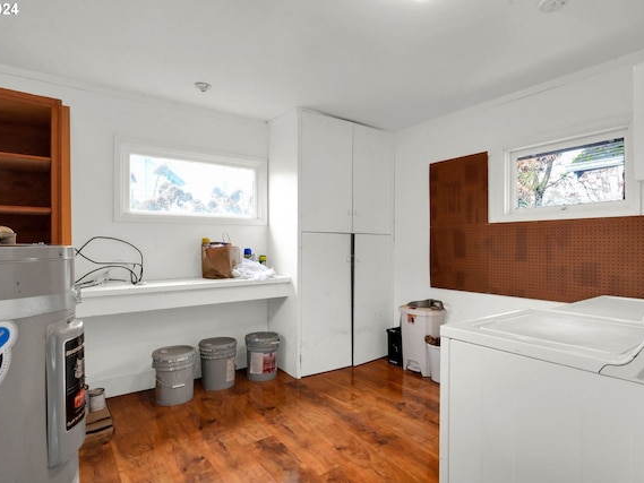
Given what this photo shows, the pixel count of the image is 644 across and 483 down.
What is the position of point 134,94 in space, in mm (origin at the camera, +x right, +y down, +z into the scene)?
(-1456, -1142, 2892)

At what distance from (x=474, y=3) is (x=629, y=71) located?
125 cm

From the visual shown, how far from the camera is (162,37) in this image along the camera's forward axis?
210 centimetres

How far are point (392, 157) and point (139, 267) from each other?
257cm

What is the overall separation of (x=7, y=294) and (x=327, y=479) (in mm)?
1663

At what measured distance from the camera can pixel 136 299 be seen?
8.29ft

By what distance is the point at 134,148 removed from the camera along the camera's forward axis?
2951 millimetres

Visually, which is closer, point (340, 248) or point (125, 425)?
point (125, 425)

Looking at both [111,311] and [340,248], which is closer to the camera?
[111,311]

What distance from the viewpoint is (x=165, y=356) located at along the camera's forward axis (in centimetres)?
265

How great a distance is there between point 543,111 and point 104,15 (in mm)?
2848

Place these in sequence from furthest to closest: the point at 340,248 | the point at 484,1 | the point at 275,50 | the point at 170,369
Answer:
the point at 340,248
the point at 170,369
the point at 275,50
the point at 484,1

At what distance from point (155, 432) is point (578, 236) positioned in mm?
3044

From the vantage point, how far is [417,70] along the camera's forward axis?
249 cm

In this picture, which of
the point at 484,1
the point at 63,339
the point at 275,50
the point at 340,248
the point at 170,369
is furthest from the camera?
the point at 340,248

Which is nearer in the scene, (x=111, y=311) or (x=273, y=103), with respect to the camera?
(x=111, y=311)

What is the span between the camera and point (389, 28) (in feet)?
6.55

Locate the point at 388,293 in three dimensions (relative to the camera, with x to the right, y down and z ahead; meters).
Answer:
(0.69, 0.53, 3.77)

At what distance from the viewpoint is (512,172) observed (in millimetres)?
2924

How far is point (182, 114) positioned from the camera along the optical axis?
3146 mm

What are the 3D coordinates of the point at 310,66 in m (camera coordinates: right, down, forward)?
(-0.07, -1.16, 2.44)

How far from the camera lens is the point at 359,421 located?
7.89 feet

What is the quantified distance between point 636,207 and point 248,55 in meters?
2.59
